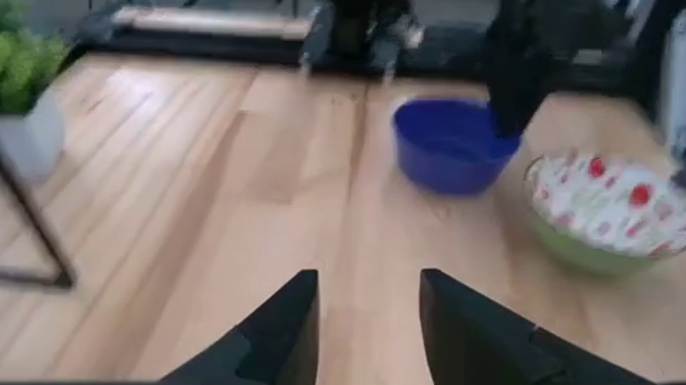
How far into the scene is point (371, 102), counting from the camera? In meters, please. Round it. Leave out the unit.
0.56
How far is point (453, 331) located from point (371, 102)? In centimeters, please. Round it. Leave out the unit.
50
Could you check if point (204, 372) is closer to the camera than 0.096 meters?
yes
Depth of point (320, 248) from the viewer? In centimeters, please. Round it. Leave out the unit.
37
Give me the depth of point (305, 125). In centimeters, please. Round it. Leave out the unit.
52
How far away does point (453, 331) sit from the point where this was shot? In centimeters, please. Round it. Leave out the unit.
8
